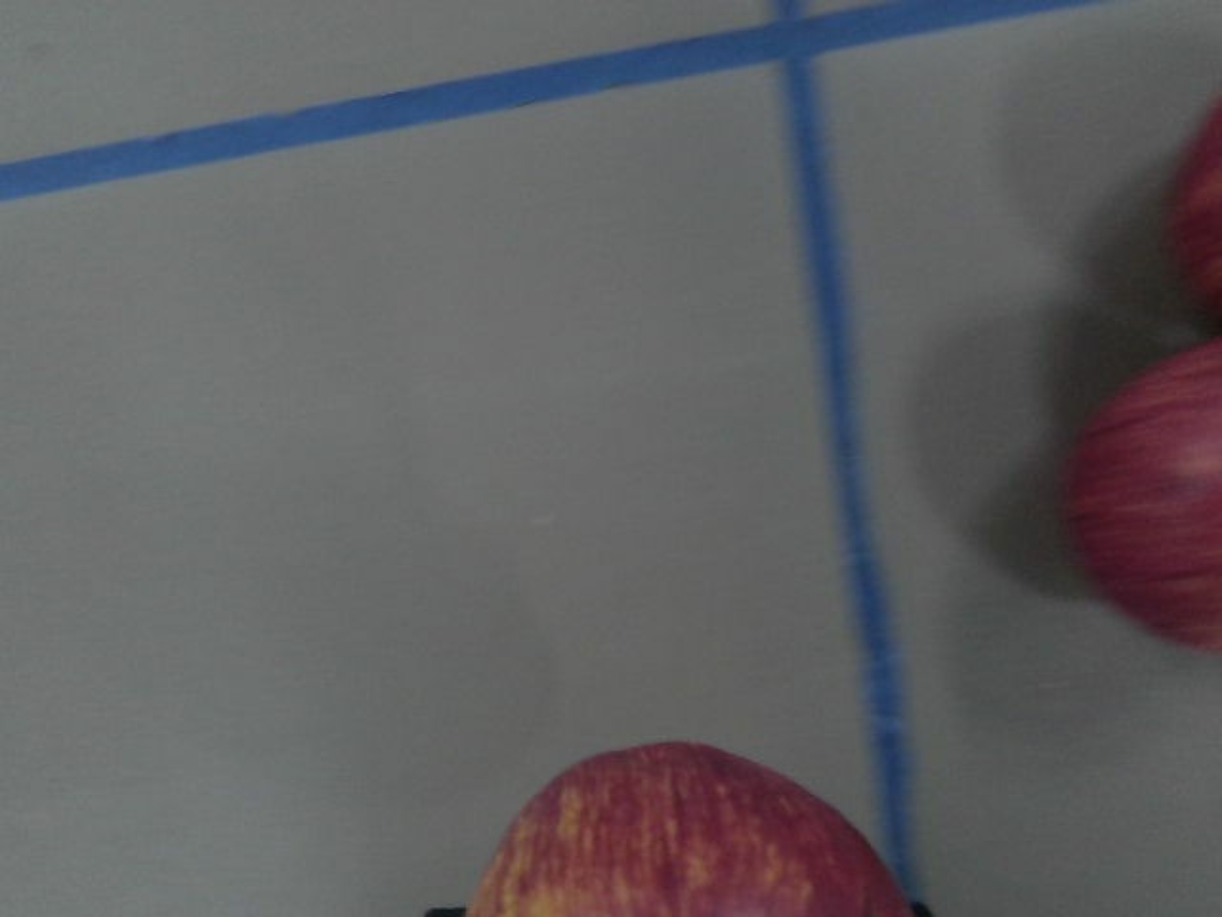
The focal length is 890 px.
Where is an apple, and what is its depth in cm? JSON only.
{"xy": [1169, 558], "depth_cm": 18.7}
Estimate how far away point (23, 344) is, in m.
0.24
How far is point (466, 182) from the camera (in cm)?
23.5
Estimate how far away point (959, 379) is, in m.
0.23
